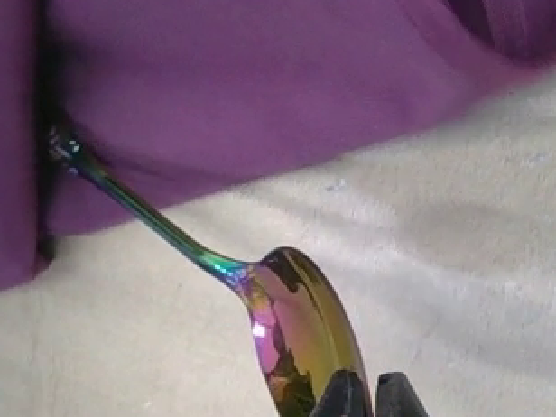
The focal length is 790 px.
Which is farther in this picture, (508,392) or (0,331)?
(0,331)

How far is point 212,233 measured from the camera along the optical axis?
9.56 inches

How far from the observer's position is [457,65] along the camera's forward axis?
6.56 inches

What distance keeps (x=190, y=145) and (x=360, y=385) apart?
0.114 m

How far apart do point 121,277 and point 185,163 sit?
61 mm

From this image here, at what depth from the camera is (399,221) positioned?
20.4cm

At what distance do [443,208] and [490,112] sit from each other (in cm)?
2.7

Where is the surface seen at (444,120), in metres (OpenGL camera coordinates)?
(0.040, 0.021, -0.187)

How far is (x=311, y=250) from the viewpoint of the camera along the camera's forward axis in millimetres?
224

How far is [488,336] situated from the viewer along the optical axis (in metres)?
0.199

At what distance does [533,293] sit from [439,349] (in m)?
0.033

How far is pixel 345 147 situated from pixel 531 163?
0.157ft

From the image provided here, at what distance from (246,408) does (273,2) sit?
0.131 m

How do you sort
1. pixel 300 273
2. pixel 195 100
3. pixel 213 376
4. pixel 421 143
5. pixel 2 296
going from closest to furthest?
pixel 300 273
pixel 421 143
pixel 195 100
pixel 213 376
pixel 2 296

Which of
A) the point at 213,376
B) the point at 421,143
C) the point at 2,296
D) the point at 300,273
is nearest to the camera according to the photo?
the point at 300,273

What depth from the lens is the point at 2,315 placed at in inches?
12.52

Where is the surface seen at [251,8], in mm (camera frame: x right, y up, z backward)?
(-5, 48, -200)

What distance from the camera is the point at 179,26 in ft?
0.703

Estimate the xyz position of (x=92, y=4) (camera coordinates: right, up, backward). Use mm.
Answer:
(-48, 54, -225)

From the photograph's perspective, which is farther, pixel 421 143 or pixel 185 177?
pixel 185 177

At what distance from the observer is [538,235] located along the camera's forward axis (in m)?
0.184

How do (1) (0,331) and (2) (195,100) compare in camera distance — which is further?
(1) (0,331)

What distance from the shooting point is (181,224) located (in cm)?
24.9
